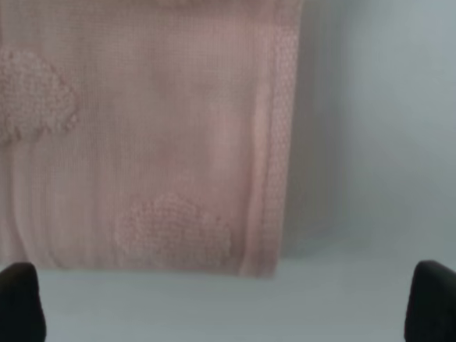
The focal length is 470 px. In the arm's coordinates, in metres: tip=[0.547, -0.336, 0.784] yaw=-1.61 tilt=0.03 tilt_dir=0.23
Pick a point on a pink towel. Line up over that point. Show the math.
Pink towel: at (125, 92)
Going straight down, the gripper lands at: (219, 206)
Error right in the picture ≈ -0.030 m
Error up in the picture ≈ 0.039 m
Picture right, in the arm's axes = (cos(yaw), sin(yaw)) = (cos(-1.61), sin(-1.61)) = (-0.039, -0.999)
Picture up, in the arm's axes = (-sin(yaw), cos(yaw)) = (0.999, -0.039)
Move = error right × picture right + error up × picture up = -0.030 × (-0.039, -0.999) + 0.039 × (0.999, -0.039) = (0.040, 0.028) m
Goal = tip + move = (0.547, -0.336) + (0.040, 0.028) = (0.587, -0.308) m
Distance to move = √(0.040² + 0.028²) = 0.049 m
Lined up to begin with (within 0.02 m)? 0.049 ≥ 0.02, so no
